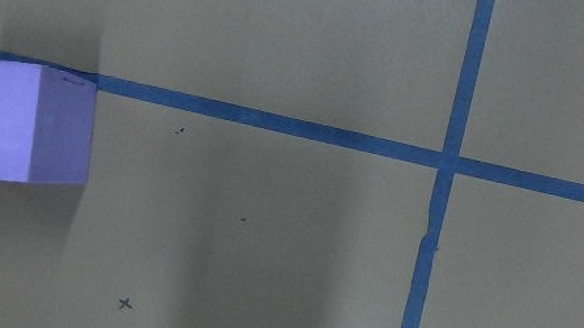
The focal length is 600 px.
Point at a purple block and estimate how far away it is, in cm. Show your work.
Position in the image: (21, 116)
Edges: (14, 181), (24, 62)
Apparent span = √((24 − 14)² + (181 − 62)²) = 119 px
Real span ≈ 5.9 cm
Depth = focal length × real span / apparent span = 600 × 5.9 / 119 = 29.7 cm
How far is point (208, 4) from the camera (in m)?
0.361
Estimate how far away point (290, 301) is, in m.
0.352
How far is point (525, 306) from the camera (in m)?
0.350
